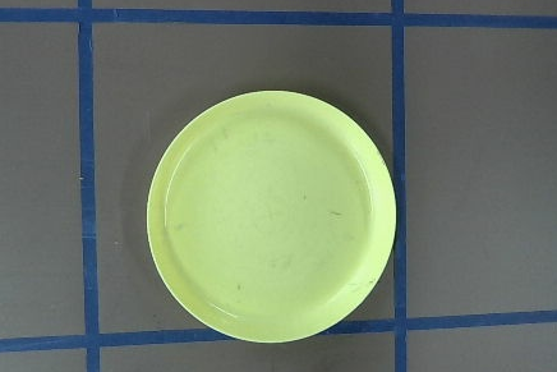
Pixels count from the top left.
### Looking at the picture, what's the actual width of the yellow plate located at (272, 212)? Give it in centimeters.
18.5

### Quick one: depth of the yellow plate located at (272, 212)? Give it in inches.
17.6

